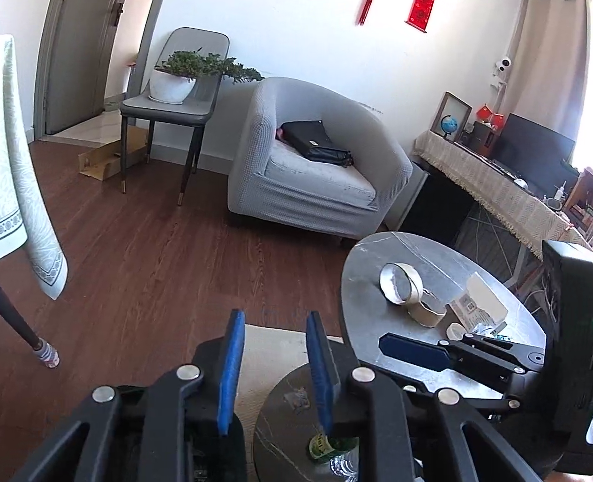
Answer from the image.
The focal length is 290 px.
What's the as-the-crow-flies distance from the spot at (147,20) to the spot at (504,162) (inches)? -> 89.7 in
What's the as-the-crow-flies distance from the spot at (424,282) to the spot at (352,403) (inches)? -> 13.7 in
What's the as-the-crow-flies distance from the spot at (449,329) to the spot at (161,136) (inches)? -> 66.6 in
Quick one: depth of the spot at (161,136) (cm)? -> 148.2 cm
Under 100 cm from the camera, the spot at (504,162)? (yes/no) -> no
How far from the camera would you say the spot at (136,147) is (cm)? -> 141.8 cm
